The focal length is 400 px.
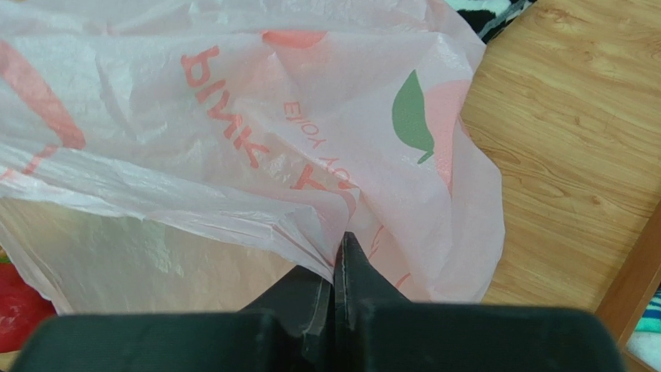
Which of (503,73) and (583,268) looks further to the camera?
(503,73)

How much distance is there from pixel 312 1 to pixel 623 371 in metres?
0.218

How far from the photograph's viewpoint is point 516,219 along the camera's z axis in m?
0.387

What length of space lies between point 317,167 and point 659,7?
49.0cm

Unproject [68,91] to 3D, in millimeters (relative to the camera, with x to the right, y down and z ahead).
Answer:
(-115, -41, 177)

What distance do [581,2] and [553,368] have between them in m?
0.531

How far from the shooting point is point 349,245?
122mm

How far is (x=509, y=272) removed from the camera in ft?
1.232

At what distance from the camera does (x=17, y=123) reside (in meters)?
0.174

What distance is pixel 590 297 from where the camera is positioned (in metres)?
0.368

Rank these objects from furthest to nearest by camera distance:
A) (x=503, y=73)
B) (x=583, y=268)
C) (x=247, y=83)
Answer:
(x=503, y=73), (x=583, y=268), (x=247, y=83)

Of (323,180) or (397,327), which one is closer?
(397,327)

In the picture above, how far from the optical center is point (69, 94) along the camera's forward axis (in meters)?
0.177

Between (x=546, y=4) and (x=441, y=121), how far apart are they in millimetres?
356

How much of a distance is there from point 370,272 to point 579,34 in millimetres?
460

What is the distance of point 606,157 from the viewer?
0.399 metres

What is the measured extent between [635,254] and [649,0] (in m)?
0.284

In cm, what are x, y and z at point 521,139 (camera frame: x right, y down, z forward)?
(19.4, -4.7, 40.6)

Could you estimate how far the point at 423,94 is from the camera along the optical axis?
0.194m

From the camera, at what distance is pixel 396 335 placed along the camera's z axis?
3.2 centimetres

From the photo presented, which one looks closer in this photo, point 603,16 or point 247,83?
point 247,83

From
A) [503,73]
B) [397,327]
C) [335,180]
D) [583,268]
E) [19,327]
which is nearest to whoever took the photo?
[397,327]

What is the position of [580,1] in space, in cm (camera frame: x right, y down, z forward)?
(27.5, -20.3, 44.0)
